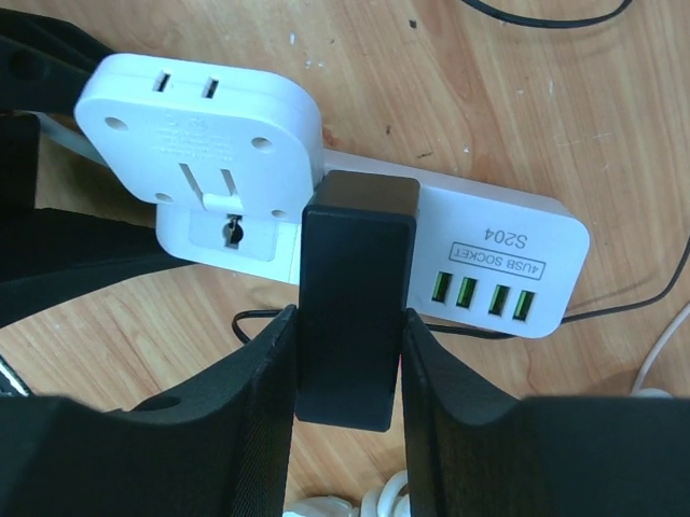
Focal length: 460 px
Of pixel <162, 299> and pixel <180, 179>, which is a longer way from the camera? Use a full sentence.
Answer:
Of pixel <162, 299> and pixel <180, 179>, the one farther from the camera is pixel <162, 299>.
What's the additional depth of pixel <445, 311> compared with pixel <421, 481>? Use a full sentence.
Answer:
Subtracting the depth of pixel <421, 481> from that of pixel <445, 311> gives 9.6 centimetres.
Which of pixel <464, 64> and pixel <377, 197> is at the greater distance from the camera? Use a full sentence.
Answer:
Comparing how far pixel <464, 64> and pixel <377, 197> are from the camera, the farther is pixel <464, 64>.
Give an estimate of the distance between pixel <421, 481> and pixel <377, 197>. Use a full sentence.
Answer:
distance from pixel <421, 481> to pixel <377, 197> is roughly 7.4 centimetres
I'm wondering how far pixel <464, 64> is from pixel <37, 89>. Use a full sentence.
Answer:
The Euclidean distance from pixel <37, 89> to pixel <464, 64> measures 14.3 centimetres.
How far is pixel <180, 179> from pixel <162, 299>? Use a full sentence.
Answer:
The distance separating pixel <180, 179> and pixel <162, 299> is roughly 10.3 centimetres.
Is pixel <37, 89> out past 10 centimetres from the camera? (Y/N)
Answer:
Y
